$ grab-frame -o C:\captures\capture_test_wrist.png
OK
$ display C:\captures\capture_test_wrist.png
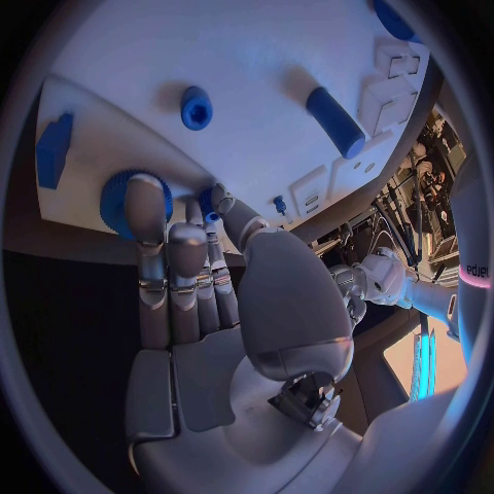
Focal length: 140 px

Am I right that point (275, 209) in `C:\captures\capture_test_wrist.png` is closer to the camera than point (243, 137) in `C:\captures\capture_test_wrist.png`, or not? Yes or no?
No.

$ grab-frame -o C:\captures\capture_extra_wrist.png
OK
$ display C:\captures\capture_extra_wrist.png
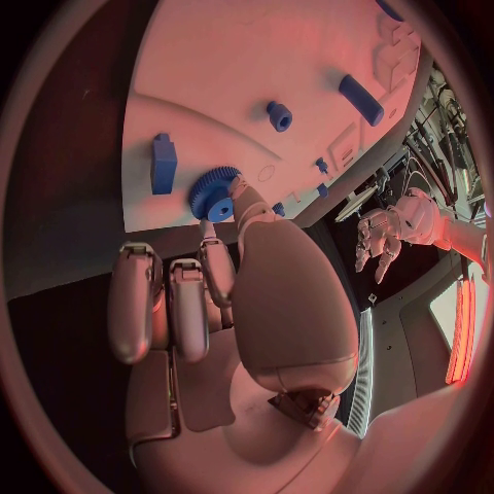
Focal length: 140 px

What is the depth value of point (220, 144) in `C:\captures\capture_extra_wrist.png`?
3.7 in.

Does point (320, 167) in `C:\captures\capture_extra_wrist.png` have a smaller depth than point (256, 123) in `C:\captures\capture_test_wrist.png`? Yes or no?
No.

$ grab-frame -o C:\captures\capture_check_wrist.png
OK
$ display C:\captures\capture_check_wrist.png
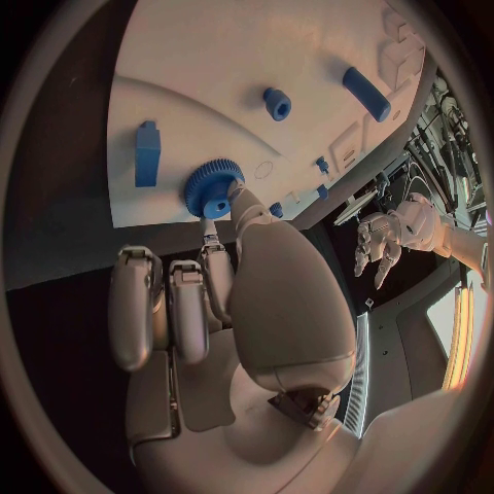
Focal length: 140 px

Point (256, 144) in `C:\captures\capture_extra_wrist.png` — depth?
4.4 in.

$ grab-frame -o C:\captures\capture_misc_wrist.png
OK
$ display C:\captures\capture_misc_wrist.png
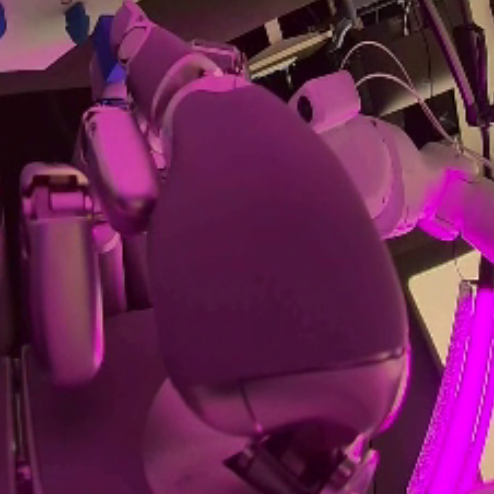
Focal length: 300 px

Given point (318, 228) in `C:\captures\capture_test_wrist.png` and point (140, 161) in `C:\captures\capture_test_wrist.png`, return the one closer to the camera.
Point (140, 161) in `C:\captures\capture_test_wrist.png`.

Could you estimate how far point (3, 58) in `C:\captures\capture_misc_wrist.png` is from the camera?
7.0 in.

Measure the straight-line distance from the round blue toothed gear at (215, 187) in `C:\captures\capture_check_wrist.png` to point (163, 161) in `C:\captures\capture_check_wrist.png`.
1.8 in.

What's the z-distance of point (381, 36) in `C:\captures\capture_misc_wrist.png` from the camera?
47.7 in.

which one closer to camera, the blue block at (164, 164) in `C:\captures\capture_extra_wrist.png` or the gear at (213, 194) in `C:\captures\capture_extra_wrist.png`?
The blue block.

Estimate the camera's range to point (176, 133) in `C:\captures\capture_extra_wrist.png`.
2.8 in.

